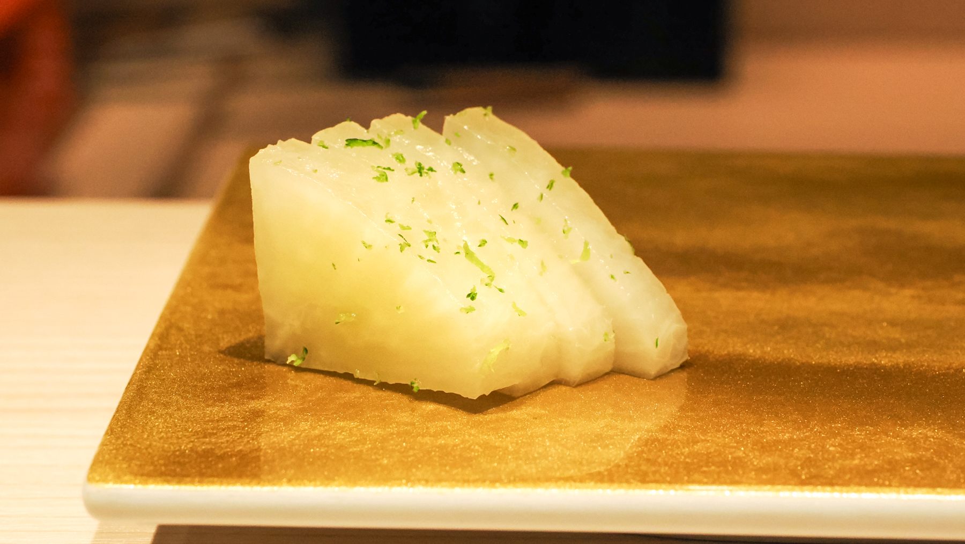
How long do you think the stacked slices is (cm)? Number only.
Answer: 6.2
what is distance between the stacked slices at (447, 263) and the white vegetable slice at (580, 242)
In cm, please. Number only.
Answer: 2.4
